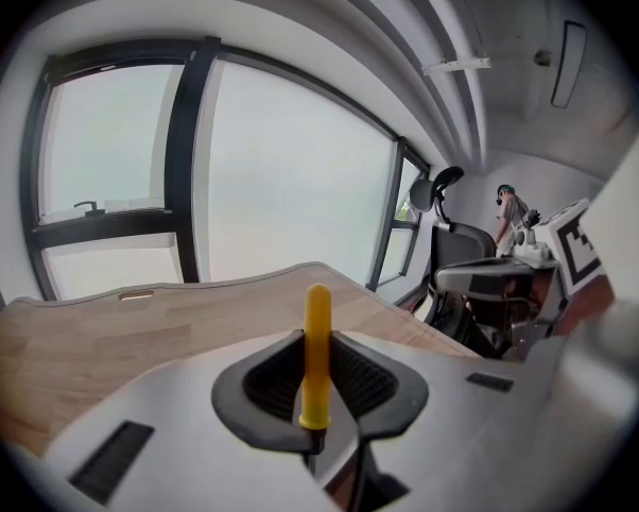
[request] The spot at pixel (393, 297) closer than the handle @ (317, 347)? Write 1 for yes and 0 for no.
[reply] 0
[request] The spot at pixel (343, 214) closer than the spot at pixel (178, 248)? Write 1 for yes and 0 for no.
[reply] 0
[request] The spot at pixel (380, 258) closer than the spot at pixel (269, 237)? Write 1 for yes and 0 for no.
[reply] 0
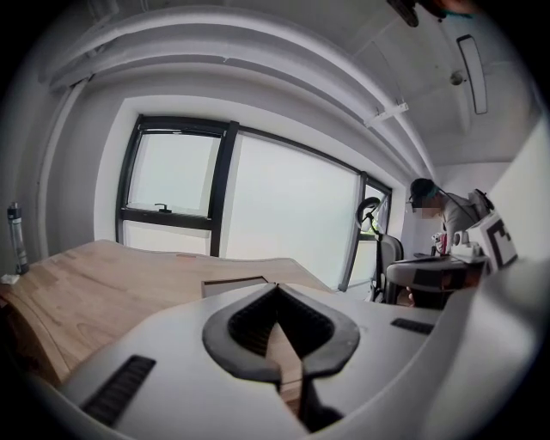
[request] The box @ (234, 284) closer than the spot at pixel (165, 258)? Write 1 for yes and 0 for no.
[reply] 1
[request] The spot at pixel (210, 269) closer than the spot at pixel (214, 259)? Write 1 for yes and 0 for no.
[reply] 1
[request] The spot at pixel (345, 270) closer than the spot at pixel (381, 131)? Write 1 for yes and 0 for no.
[reply] 0
